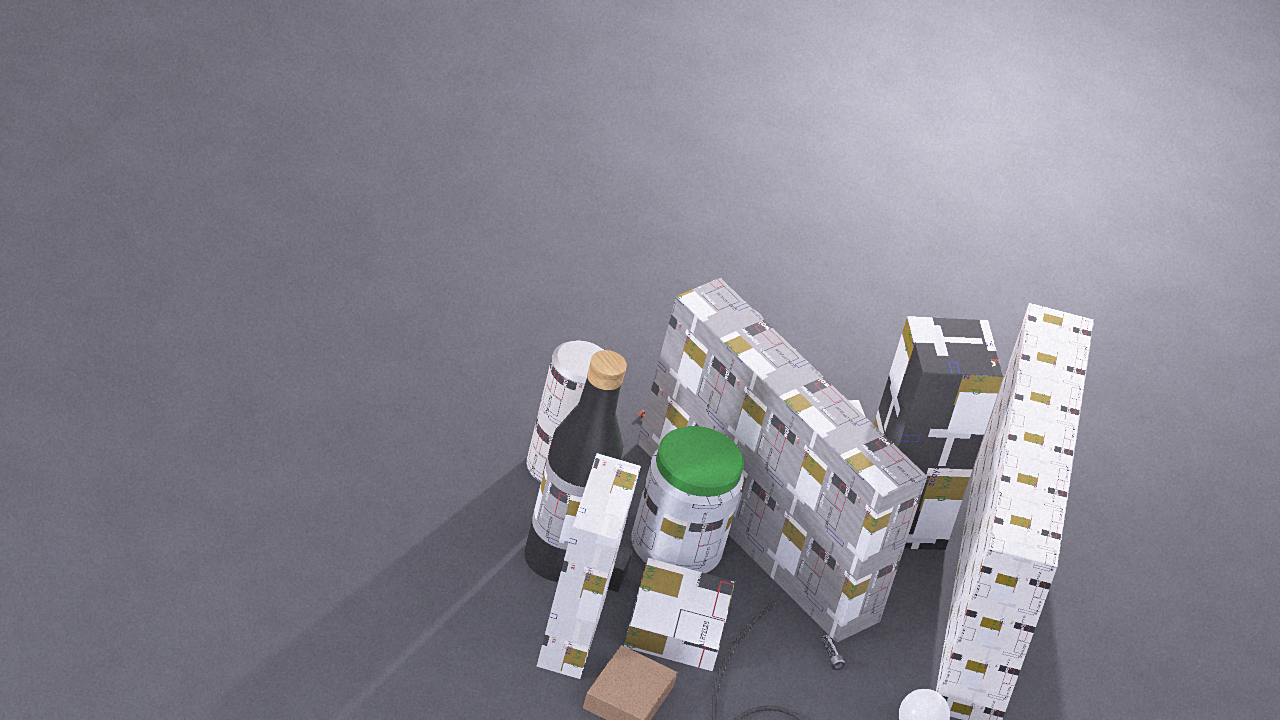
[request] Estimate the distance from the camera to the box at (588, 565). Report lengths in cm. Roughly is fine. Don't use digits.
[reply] three hundred eighty-seven centimetres
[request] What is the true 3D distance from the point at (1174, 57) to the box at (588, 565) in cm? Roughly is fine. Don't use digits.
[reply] one hundred fifteen centimetres
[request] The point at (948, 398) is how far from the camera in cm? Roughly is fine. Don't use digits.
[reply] four hundred two centimetres
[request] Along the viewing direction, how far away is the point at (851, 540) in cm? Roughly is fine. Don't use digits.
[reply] three hundred ninety-eight centimetres
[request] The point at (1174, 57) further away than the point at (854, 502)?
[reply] yes
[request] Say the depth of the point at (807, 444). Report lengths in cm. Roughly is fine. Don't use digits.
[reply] three hundred ninety-eight centimetres
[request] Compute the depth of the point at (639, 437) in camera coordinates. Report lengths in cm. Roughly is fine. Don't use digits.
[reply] four hundred seventeen centimetres
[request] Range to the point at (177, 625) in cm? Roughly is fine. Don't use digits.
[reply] three hundred ninety-one centimetres
